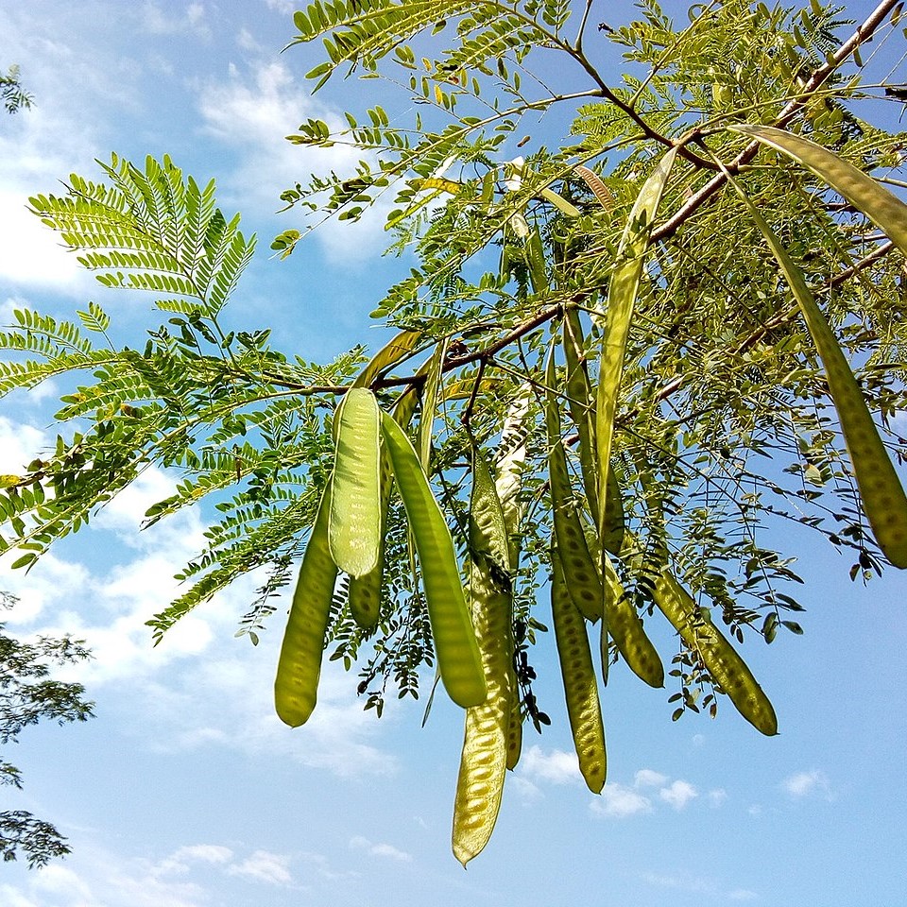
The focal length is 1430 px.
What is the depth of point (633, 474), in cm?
91.8
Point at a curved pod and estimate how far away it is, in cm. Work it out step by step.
Pixel: (437, 574)
Opposite edges: (389, 416), (474, 705)
Span in pixels = √((474 - 389)² + (705 - 416)²) = 301 px
Actual span ≈ 13.0 cm
Depth = focal length · actual span / span in pixels = 1430 · 13.0 / 301 = 61.8 cm
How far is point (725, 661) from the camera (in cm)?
84.2
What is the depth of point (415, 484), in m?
0.666
